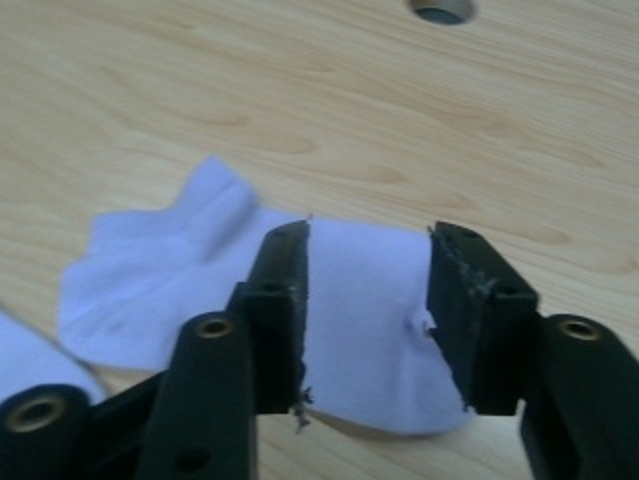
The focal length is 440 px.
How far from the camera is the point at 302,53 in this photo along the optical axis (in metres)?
0.273

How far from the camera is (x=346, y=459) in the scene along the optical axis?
0.156 m

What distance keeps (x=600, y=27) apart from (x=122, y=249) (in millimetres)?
343

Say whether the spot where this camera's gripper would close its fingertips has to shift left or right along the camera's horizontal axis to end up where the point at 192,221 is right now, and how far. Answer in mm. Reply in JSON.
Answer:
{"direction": "left", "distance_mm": 70}

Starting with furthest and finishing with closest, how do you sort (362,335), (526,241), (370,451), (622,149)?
(622,149), (526,241), (362,335), (370,451)

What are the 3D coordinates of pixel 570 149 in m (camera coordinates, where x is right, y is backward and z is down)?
(0.140, -0.238, -0.051)

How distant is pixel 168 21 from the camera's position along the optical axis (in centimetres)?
28.6

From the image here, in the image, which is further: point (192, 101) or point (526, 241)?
point (192, 101)

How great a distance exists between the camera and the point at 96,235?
7.86 inches

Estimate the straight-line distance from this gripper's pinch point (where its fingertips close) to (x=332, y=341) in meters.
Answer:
0.075

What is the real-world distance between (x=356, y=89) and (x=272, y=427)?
19.1 cm

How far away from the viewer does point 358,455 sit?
15.6cm

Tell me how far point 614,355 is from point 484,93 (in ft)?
0.757

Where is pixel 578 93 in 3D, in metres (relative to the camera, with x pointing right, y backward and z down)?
(0.160, -0.264, -0.091)

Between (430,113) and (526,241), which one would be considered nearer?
(526,241)

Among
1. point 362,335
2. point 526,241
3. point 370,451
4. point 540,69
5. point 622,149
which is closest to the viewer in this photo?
point 370,451

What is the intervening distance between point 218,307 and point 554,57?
266 mm

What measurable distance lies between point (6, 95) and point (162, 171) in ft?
0.358

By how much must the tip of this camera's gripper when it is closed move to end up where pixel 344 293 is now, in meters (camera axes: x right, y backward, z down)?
(0.000, -0.077, 0.017)

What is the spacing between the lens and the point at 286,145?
0.233 meters

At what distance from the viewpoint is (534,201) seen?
0.219 meters

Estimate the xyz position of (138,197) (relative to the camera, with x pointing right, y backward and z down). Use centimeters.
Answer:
(-8.8, -21.2, -2.1)

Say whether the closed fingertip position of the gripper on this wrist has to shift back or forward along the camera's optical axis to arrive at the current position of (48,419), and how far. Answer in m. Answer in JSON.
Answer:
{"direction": "back", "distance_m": 0.057}

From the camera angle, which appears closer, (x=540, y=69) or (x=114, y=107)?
(x=114, y=107)

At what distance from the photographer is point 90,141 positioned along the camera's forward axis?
0.229 metres

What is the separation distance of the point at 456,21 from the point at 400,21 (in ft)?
0.137

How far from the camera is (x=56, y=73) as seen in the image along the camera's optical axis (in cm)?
25.6
